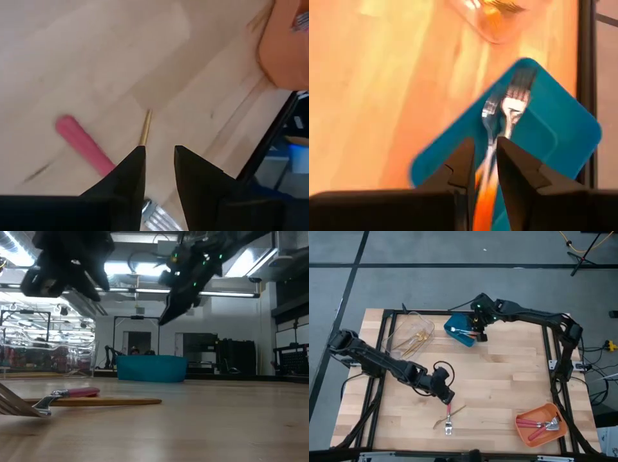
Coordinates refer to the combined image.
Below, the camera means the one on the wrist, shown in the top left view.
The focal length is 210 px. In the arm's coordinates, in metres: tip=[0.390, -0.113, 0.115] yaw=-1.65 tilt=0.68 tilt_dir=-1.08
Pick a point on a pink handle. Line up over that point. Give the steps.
Pink handle: at (84, 144)
Where the gripper would land: (83, 136)
Gap right in the picture ≈ 0.001 m
Gap up in the picture ≈ -0.008 m
Picture right, in the arm's axes = (cos(yaw), sin(yaw)) = (cos(-1.65), sin(-1.65)) = (-0.079, -0.997)
Picture up, in the arm's axes = (-sin(yaw), cos(yaw)) = (0.997, -0.079)
Move = gap right × picture right + gap up × picture up = 0.001 × (-0.079, -0.997) + (-0.008) × (0.997, -0.079) = (-0.008, 0.000) m
Goal = tip + move = (0.390, -0.113) + (-0.008, 0.000) = (0.382, -0.113) m
Distance to move = √((-0.008)² + 0.000²) = 0.008 m
Lined up to begin with (within 0.02 m)? 0.008 < 0.02, so yes
